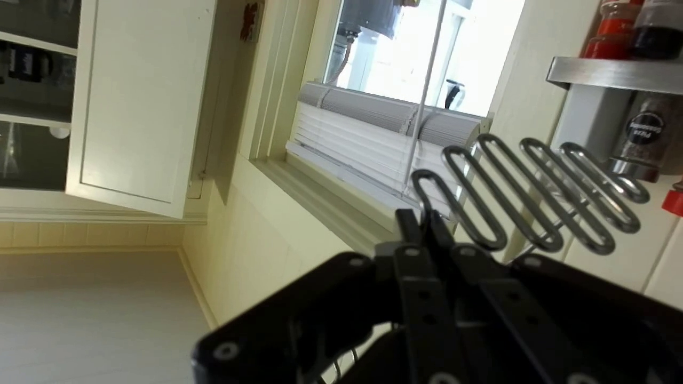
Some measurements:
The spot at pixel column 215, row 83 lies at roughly 1.47 m from the camera.
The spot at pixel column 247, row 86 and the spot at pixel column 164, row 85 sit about 0.27 m from each other.
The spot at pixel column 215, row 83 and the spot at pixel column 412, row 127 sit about 0.96 m from each other.
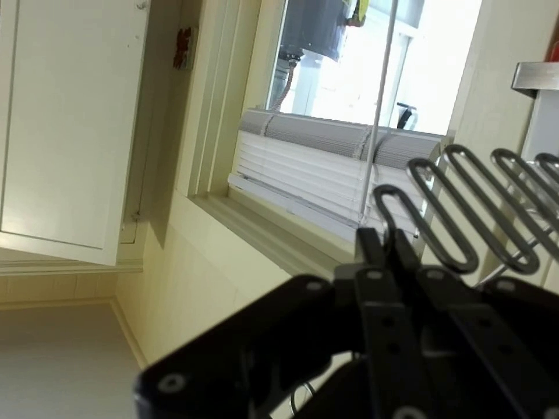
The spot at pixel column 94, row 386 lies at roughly 1.39 m from the camera.
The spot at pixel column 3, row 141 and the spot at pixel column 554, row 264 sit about 1.41 m from each other.
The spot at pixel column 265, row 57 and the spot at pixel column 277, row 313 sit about 1.22 m from each other.
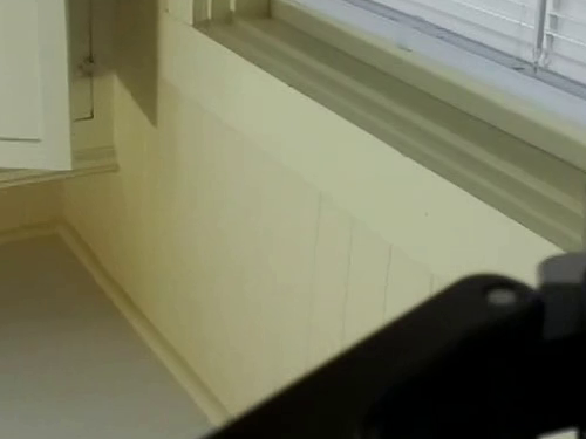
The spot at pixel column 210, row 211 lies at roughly 1.49 m from the camera.
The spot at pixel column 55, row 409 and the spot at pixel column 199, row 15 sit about 0.71 m from each other.
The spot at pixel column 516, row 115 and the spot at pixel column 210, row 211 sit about 0.66 m from each other.
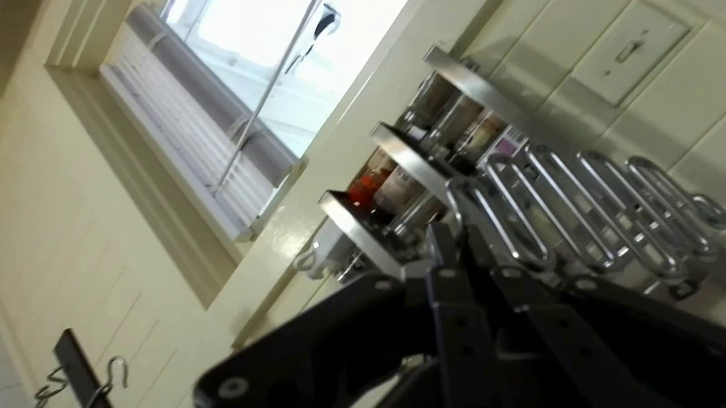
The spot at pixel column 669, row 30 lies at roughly 0.53 m from the camera.
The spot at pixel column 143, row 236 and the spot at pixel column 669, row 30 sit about 0.99 m from each other.
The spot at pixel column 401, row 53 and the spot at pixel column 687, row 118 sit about 0.38 m from each other.
